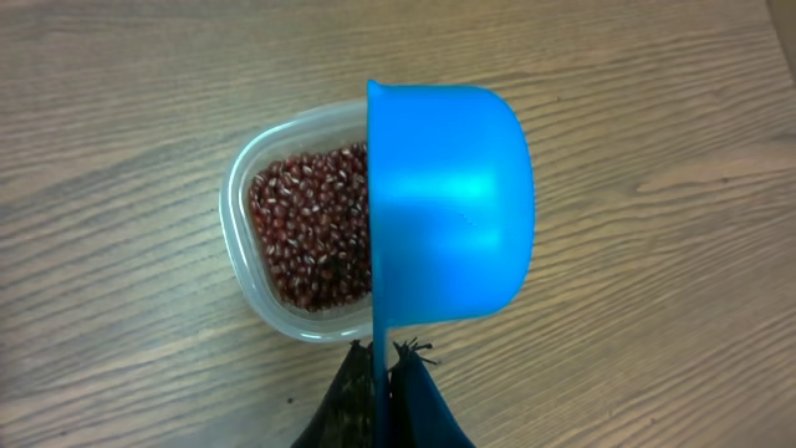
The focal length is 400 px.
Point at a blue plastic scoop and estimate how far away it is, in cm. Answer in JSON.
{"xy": [449, 157], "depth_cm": 9.2}
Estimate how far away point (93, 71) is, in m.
0.25
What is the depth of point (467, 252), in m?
0.09
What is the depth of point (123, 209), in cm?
24.2
